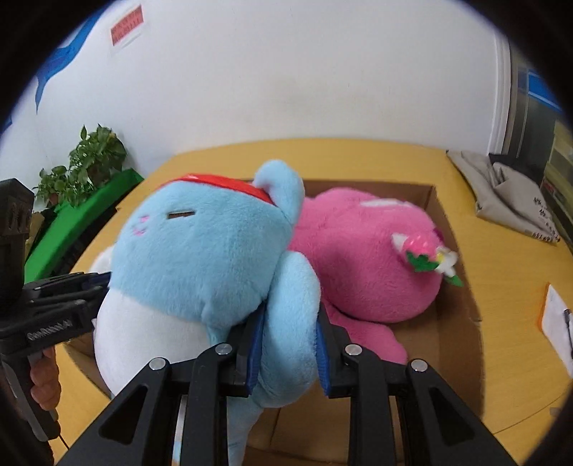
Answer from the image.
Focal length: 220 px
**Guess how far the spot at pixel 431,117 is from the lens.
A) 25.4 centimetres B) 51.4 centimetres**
B)

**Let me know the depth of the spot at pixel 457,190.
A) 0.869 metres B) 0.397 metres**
B)

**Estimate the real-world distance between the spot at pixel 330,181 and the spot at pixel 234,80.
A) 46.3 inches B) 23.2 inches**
B)

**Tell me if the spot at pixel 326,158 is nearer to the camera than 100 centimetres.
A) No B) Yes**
B)

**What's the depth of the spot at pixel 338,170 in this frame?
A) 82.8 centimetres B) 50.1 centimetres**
B)

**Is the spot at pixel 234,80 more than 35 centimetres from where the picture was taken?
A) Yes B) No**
A)

